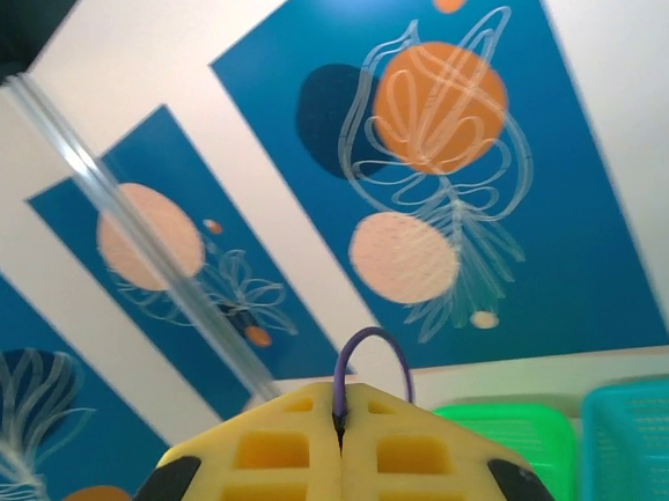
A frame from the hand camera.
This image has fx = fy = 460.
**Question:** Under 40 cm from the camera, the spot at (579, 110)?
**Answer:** No.

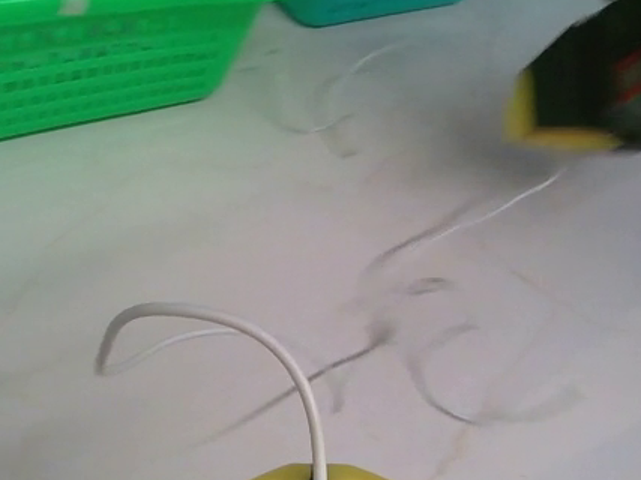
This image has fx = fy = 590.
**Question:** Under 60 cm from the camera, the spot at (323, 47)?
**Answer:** Yes.

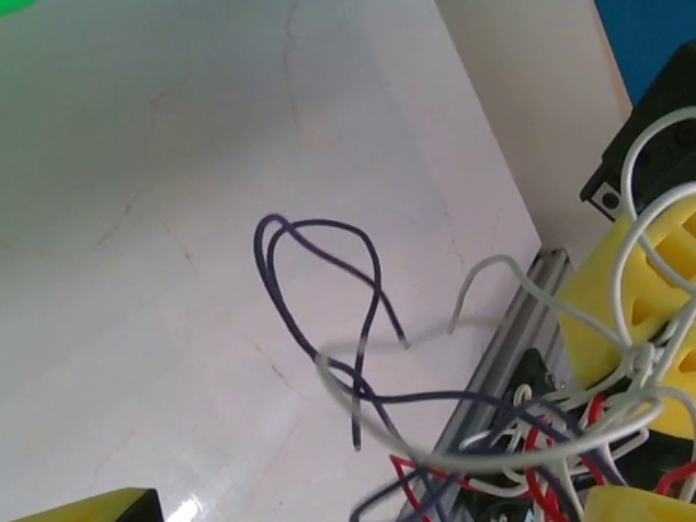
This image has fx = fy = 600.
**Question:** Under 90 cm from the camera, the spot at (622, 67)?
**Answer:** Yes.

